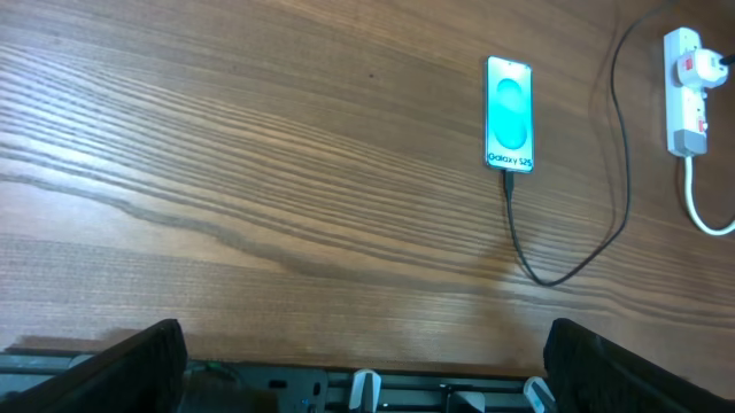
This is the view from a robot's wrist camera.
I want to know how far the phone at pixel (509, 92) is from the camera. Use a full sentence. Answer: The phone at pixel (509, 92) lies at roughly 46.8 centimeters from the camera.
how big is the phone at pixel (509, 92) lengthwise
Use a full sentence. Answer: Based on the photo, the length of the phone at pixel (509, 92) is estimated at 14.2 centimeters.
